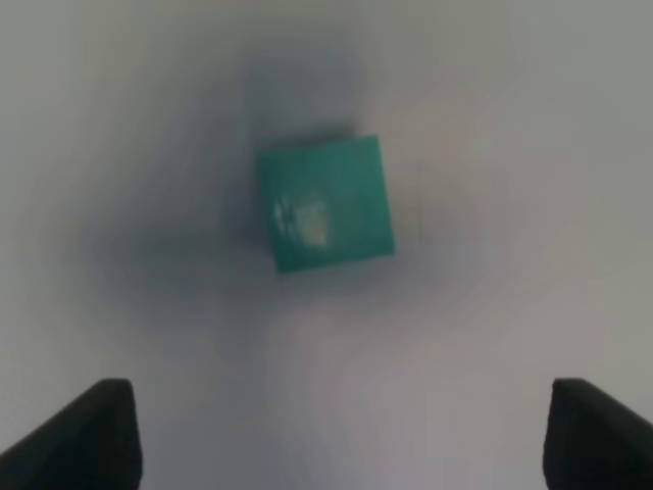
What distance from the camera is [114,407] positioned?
0.108m

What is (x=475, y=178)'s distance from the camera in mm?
247

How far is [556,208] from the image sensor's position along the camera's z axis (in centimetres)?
25.3

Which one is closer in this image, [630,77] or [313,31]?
[313,31]

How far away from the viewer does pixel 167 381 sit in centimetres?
23.3

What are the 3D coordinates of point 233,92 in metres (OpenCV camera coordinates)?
(-0.037, -0.058, 0.230)

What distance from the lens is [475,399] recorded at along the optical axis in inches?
9.94

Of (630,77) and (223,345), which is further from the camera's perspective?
(630,77)

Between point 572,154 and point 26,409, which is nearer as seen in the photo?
point 26,409

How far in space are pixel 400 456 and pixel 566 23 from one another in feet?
0.608

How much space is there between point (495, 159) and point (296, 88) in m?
0.084

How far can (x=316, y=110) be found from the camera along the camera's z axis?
23.5 centimetres

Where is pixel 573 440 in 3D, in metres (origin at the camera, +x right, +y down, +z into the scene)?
(0.043, 0.034, 0.111)

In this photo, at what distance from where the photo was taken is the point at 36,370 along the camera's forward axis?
8.86 inches

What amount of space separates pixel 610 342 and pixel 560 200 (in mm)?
63

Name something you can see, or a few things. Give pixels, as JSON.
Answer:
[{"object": "cube", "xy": [324, 203]}]

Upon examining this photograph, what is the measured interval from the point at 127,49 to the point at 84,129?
1.27 inches

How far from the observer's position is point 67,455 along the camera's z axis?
0.302 ft
